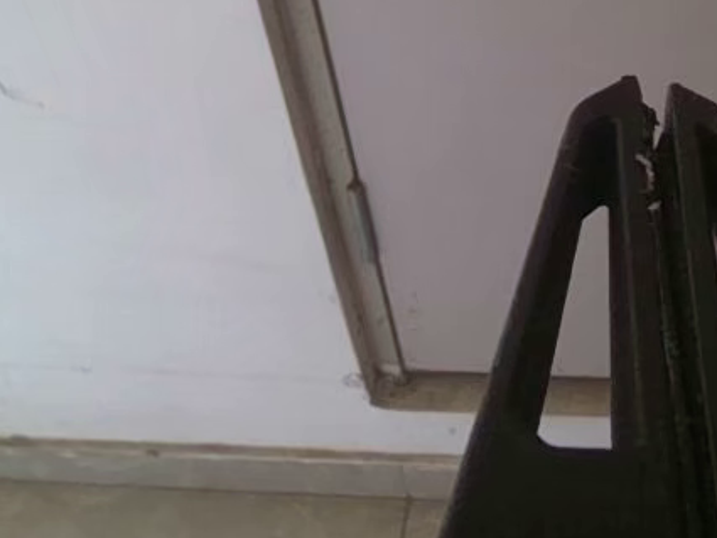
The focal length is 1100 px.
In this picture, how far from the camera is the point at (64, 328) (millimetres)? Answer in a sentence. In this image, the depth of the point at (64, 328) is roughly 1222 mm.
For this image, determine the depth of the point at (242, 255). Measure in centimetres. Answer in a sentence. The z-distance from the camera to the point at (242, 255) is 107.4 cm.
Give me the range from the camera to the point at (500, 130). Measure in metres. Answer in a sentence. The point at (500, 130) sits 0.925 m from the camera.
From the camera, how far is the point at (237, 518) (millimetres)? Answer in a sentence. The point at (237, 518) is at a depth of 1367 mm.
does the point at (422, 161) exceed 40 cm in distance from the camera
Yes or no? yes
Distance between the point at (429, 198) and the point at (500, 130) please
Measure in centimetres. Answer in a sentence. The 3D distance between the point at (429, 198) and the point at (500, 130) comes to 11.0 cm.
